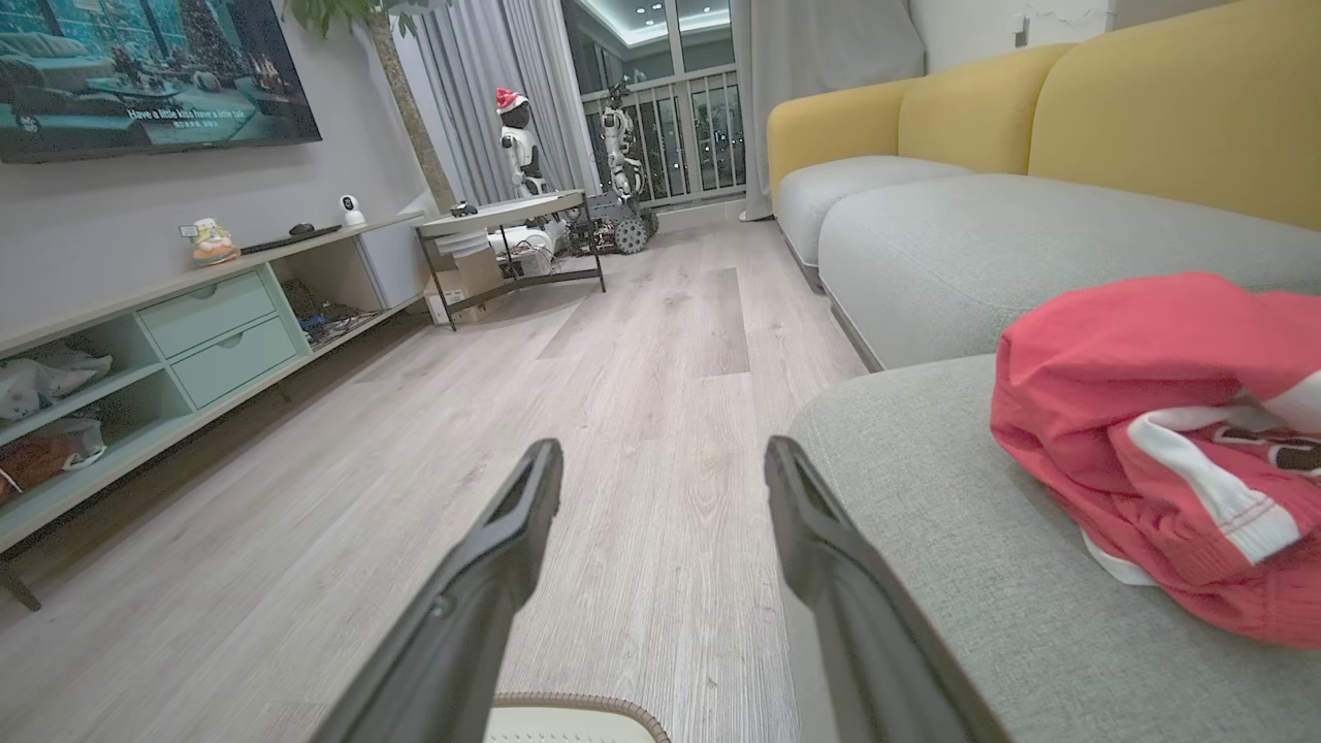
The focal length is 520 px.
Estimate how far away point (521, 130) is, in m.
3.19
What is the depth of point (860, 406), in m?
0.48
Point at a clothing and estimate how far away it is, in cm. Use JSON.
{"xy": [1158, 398], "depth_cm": 23.1}
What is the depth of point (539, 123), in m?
3.45
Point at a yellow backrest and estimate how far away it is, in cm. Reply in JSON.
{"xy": [1181, 99], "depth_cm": 93.4}
